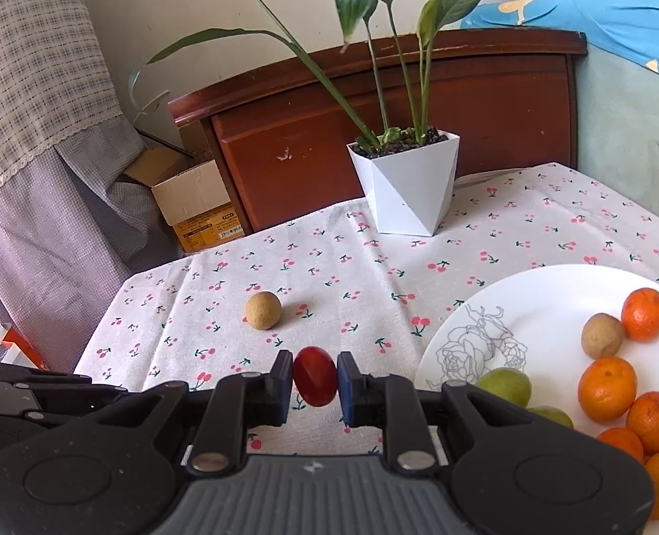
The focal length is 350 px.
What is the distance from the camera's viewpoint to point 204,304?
0.303 metres

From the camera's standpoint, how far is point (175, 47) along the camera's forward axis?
22.0 centimetres

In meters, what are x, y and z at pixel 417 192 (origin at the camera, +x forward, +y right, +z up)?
(0.289, 0.076, 0.064)

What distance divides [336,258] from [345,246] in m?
0.020

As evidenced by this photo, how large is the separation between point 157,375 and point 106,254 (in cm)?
28.9

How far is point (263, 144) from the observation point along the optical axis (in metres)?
0.344

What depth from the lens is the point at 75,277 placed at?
0.425 meters

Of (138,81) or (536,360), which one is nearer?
(536,360)

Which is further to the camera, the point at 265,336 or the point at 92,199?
the point at 92,199

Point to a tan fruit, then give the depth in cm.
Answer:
(602, 335), 14.1 cm

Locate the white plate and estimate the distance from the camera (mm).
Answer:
(543, 299), 194 mm

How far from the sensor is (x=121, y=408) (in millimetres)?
70

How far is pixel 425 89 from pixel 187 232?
0.423 m

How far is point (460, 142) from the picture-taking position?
0.363m

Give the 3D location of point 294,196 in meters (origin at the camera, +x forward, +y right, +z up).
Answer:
(0.380, -0.038, 0.079)

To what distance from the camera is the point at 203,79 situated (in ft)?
2.124

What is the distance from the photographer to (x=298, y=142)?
1.139 ft

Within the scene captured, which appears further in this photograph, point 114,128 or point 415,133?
point 114,128

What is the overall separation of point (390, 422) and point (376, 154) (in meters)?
0.248

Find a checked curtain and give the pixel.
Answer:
(26, 102)
